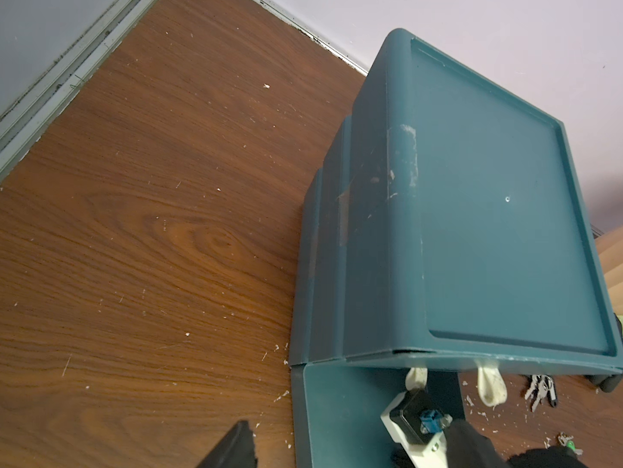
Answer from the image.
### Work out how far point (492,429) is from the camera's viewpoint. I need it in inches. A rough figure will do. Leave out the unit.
14

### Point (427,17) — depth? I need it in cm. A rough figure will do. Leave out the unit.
46

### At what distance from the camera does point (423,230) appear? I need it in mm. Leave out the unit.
155

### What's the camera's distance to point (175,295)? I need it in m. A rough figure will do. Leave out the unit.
0.31

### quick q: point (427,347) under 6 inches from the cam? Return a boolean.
True

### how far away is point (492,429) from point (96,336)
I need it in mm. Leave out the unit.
489

